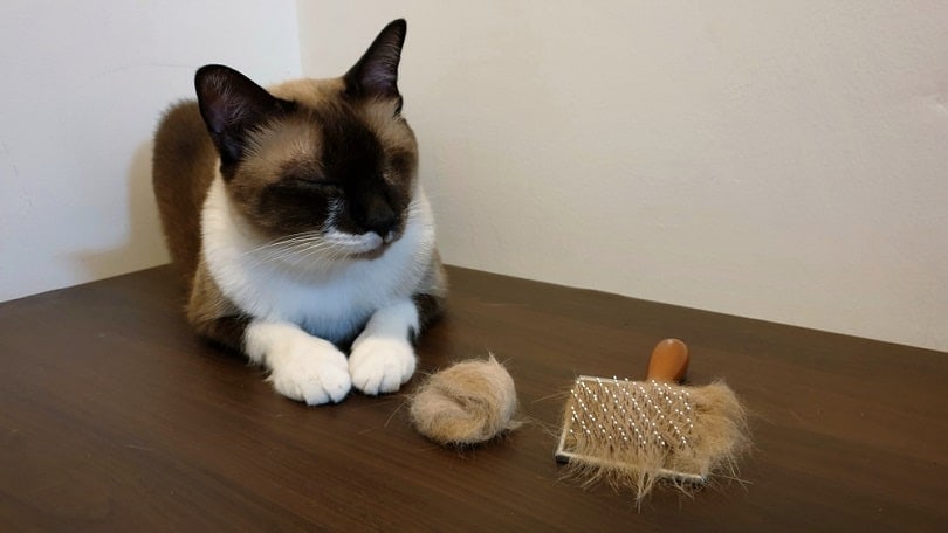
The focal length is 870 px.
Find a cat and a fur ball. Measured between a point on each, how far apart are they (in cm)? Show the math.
Cat: pixel (303, 223), depth ≈ 62.2 cm
Fur ball: pixel (466, 403), depth ≈ 56.7 cm
Gap in the image plane ≈ 16.7 cm
Depth gap = 62.2 - 56.7 = 5.5 cm
Total distance = √(gap in the image plane² + depth gap²) = √(16.7² + 5.5²) = 17.6 cm
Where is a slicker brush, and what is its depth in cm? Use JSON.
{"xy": [652, 428], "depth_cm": 53.3}
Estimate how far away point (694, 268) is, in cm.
77.1
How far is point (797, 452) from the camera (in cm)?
54.2
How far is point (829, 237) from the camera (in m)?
0.697
